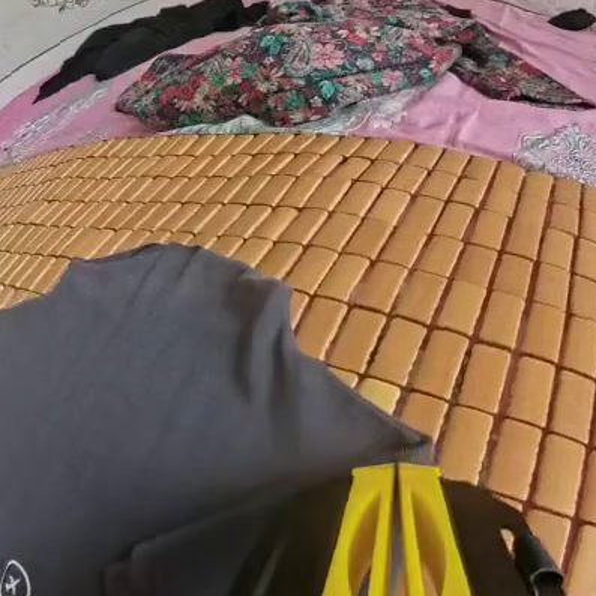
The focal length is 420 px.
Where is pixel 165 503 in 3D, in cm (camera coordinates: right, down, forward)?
(-6.8, 9.2, 18.6)

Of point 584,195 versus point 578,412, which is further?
point 584,195

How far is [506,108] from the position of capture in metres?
0.402

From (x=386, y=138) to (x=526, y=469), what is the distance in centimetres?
31.1

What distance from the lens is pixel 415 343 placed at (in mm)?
217

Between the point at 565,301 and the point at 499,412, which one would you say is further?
the point at 565,301

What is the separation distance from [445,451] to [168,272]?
0.703ft

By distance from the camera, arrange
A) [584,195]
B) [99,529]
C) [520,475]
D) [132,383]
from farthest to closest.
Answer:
[584,195], [132,383], [99,529], [520,475]

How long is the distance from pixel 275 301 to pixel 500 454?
0.141 meters

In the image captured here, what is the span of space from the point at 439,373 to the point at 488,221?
0.433ft

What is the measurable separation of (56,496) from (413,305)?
0.226 metres

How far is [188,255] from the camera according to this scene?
0.301 m

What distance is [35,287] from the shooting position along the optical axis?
354 mm

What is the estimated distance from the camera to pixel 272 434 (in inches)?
7.75

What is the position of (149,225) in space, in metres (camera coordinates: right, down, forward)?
(-0.124, -0.065, 0.363)

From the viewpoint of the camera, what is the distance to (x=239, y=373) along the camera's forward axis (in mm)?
223

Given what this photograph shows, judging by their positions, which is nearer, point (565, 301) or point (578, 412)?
point (578, 412)

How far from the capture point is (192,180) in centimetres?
40.1

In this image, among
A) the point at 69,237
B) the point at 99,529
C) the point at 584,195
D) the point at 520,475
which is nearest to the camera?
the point at 520,475

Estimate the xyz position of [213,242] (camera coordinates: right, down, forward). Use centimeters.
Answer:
(-6.1, -4.2, 32.0)

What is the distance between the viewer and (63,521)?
0.637ft

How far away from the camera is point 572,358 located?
19.0 cm

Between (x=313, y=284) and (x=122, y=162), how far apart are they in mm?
339
